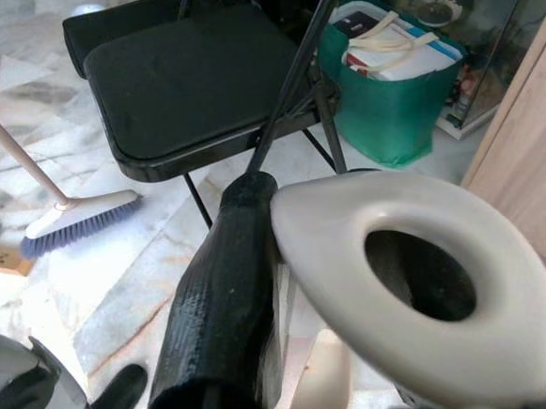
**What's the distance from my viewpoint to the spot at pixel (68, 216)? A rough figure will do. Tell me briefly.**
It's about 780 millimetres away.

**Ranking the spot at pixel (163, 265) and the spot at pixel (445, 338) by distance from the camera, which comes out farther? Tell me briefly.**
The spot at pixel (163, 265) is the more distant one.

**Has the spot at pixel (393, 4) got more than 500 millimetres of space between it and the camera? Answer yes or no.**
yes

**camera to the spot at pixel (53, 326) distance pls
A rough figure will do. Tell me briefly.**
Approximately 834 millimetres.

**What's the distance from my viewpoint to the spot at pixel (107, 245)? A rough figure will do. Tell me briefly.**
It's roughly 940 millimetres from the lens.

